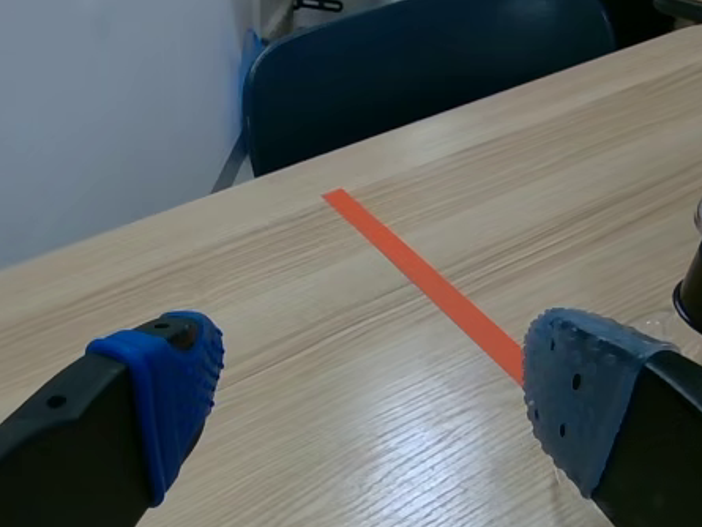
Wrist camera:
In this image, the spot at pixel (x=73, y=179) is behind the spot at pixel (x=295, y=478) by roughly 31.2 inches.
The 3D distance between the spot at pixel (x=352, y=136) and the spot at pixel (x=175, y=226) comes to 7.9 inches.
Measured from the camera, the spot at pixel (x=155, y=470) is 4.2 inches away.
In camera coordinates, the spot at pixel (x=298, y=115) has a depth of 23.2 inches.
